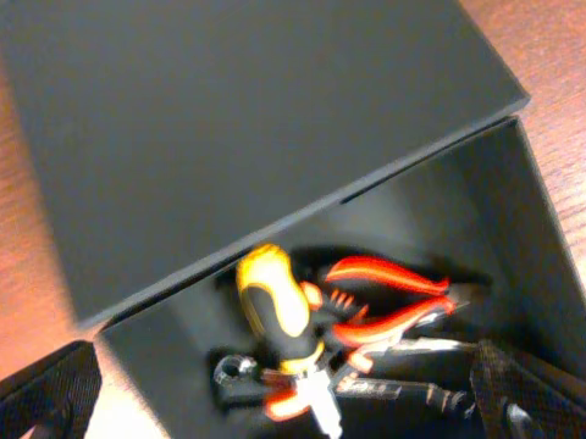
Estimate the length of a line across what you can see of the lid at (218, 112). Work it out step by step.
True span ≈ 20.1 cm
Edges: (34, 166), (481, 37)
Apparent span = sqrt((481 - 34)^2 + (166 - 37)^2) = 465 px
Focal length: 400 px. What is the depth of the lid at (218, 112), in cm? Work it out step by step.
Distance = focal length * true span / apparent span = 400 * 20.1 / 465 = 17.3 cm
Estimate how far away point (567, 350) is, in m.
0.208
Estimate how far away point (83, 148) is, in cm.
18.0
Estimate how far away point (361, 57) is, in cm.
16.1
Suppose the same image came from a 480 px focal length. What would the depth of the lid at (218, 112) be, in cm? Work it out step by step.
Distance = focal length * true span / apparent span = 480 * 20.1 / 465 = 20.7 cm
